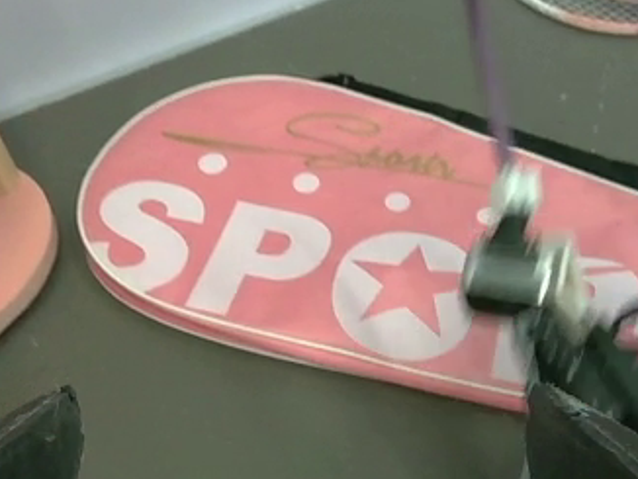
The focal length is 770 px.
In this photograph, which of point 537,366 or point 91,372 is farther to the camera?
point 91,372

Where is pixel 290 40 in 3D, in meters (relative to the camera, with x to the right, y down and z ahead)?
(-0.026, -0.175, 0.691)

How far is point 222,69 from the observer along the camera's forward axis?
672 millimetres

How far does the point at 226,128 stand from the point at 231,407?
0.23 metres

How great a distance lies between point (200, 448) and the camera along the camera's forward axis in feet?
1.43

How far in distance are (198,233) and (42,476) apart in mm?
400

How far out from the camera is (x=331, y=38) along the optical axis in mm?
689

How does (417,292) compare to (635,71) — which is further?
(635,71)

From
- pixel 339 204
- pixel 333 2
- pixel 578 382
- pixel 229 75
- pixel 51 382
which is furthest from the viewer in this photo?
pixel 333 2

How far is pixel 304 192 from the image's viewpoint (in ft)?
1.79

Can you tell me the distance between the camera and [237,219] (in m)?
0.53

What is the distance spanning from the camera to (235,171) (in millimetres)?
561

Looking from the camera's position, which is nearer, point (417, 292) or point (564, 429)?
point (564, 429)

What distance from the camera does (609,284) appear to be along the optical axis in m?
0.47

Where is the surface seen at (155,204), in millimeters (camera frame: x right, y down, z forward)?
(-115, -24, 538)

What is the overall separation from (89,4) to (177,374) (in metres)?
0.36

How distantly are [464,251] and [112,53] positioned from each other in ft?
1.26

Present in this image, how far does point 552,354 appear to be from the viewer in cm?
27.3

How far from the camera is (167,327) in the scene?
19.46 inches

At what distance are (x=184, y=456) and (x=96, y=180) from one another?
0.728 ft

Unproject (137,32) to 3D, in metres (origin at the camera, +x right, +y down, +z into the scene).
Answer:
(-0.164, -0.186, 0.704)

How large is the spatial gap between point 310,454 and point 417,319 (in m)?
0.10

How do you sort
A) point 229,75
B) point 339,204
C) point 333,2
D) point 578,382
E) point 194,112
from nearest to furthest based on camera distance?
point 578,382 < point 339,204 < point 194,112 < point 229,75 < point 333,2
